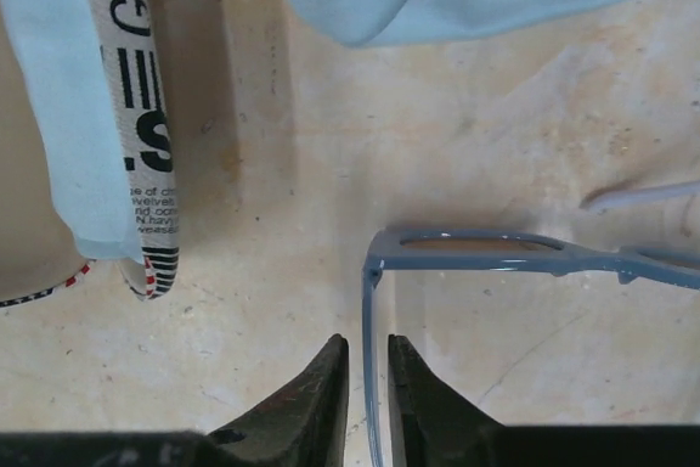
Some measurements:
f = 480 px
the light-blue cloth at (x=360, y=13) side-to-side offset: left by 0.003 m
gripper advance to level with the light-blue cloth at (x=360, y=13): 0.083 m
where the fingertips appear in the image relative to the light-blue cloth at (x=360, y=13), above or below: below
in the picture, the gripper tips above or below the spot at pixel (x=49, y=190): below
